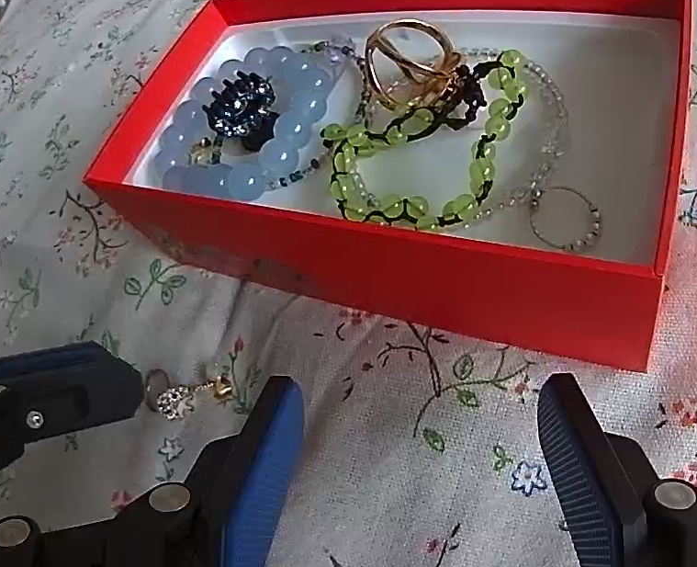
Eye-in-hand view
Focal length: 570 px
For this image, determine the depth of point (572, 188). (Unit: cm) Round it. about 12 centimetres
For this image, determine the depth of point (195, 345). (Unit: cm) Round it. about 20 centimetres
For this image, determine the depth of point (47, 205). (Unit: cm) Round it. about 26 centimetres
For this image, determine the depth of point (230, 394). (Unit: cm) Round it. about 19 centimetres
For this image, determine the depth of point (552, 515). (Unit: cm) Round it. about 13 centimetres
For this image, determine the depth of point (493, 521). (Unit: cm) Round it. about 13 centimetres
